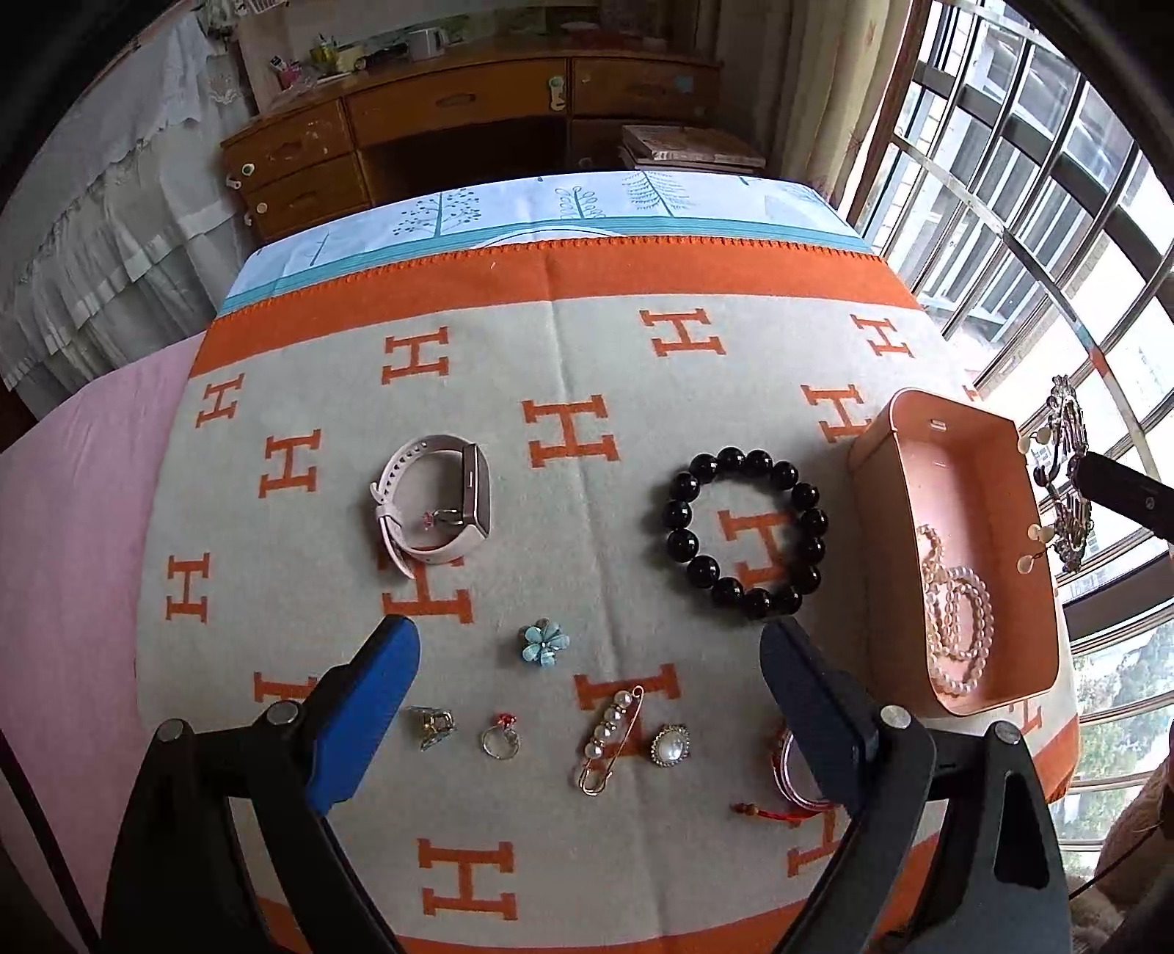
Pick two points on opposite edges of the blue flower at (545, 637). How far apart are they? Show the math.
Actual span ≈ 2.0 cm
Edge pixels: (527, 661), (557, 623)
Span in the image = √((557 - 527)² + (661 - 623)²) = 48 px
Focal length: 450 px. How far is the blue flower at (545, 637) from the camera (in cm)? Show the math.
Distance = focal length · actual span / span in the image = 450 · 2.0 / 48 = 18.8 cm
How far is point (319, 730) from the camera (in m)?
0.06
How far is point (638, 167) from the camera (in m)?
0.67
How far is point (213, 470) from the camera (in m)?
0.23
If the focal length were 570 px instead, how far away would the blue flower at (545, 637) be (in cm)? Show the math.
Distance = focal length · actual span / span in the image = 570 · 2.0 / 48 = 23.8 cm
